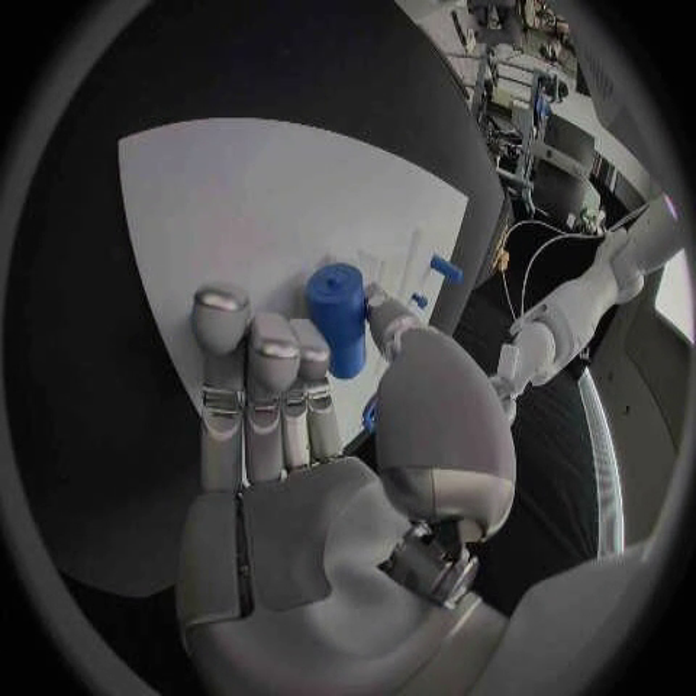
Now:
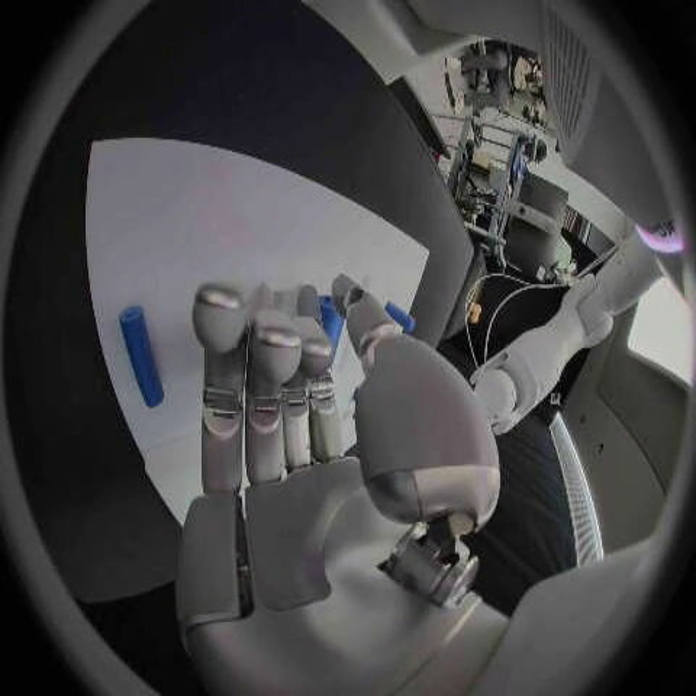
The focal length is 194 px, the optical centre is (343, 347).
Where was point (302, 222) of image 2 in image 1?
[352, 177]
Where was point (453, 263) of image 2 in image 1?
[486, 210]
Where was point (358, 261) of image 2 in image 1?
[405, 214]
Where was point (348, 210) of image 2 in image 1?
[395, 162]
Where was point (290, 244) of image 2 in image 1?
[342, 201]
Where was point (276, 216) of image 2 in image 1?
[326, 172]
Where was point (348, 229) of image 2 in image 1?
[395, 181]
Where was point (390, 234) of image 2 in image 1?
[433, 183]
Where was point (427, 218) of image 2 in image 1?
[463, 165]
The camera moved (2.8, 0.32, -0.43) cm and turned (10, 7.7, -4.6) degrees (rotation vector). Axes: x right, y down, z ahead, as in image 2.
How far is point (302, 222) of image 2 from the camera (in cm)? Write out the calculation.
Match in image 1: (352, 177)
Lens distortion: too large to triangulate
Depth ≈ 13.6 cm
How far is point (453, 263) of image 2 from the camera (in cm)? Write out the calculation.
Match in image 1: (486, 210)
Lens distortion: too large to triangulate
Depth ≈ 44.1 cm
